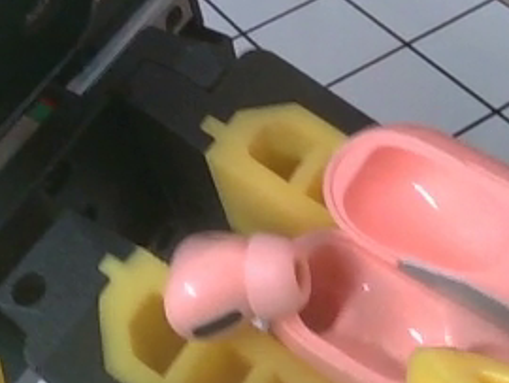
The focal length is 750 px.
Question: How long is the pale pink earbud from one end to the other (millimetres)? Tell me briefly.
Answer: 21 mm.

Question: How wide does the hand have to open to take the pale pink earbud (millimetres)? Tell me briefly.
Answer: Probably around 13 mm.

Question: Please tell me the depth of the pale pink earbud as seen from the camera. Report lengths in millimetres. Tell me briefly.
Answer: Looks like 108 mm.

